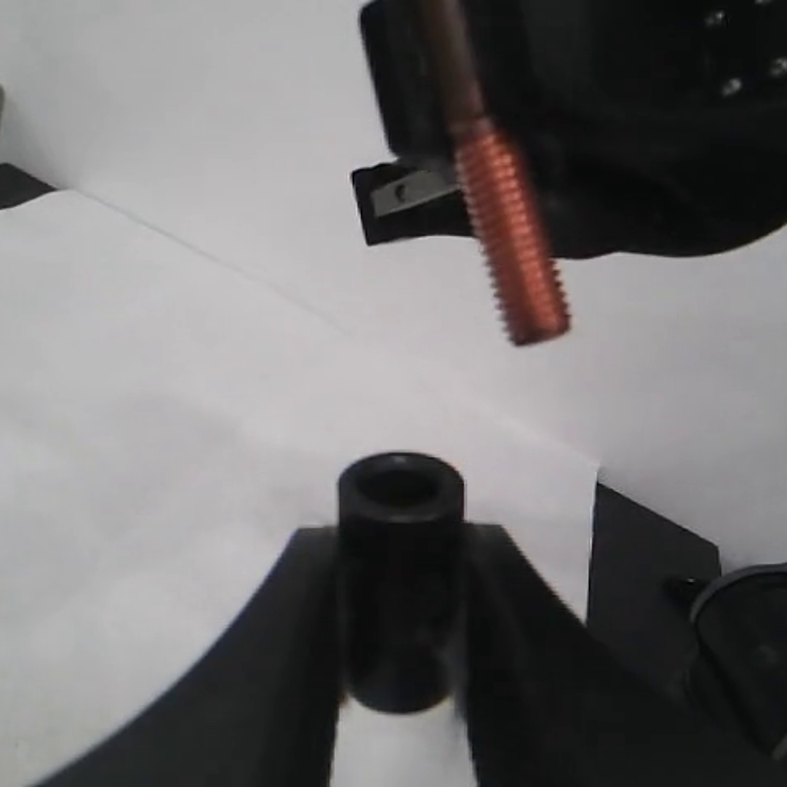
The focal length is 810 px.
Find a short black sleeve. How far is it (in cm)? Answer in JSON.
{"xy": [402, 577], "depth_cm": 10.2}
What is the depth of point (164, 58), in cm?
67.5
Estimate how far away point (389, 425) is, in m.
0.676
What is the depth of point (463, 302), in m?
0.685
